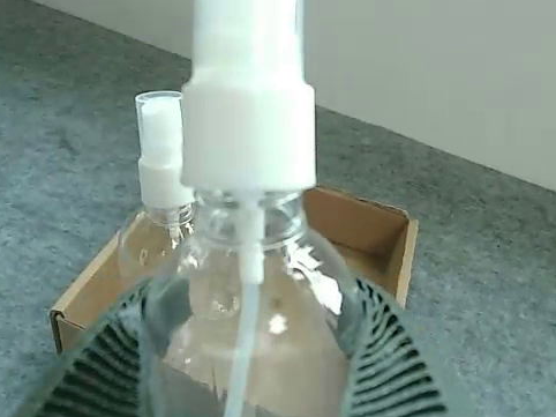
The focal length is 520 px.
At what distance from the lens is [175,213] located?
0.675ft

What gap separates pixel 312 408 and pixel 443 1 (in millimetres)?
384

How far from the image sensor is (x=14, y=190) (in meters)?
0.348

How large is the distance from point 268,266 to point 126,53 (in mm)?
474

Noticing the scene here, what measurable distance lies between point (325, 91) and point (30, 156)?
262 millimetres

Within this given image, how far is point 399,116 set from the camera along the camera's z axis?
473 mm

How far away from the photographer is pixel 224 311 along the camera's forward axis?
9.8 centimetres

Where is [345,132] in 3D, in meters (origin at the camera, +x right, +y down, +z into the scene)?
(0.062, -0.069, 0.470)

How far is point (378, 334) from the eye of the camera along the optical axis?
101 millimetres

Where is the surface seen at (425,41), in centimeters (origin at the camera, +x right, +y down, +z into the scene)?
(12.2, -13.9, 42.6)

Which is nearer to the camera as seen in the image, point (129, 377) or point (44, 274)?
point (129, 377)

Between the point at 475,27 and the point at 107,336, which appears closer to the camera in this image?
the point at 107,336

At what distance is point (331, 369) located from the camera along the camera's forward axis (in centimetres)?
10.0

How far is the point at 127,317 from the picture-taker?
103 millimetres

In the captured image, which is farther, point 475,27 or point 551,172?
point 551,172

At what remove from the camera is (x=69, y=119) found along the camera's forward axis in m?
0.417

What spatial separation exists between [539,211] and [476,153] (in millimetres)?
73
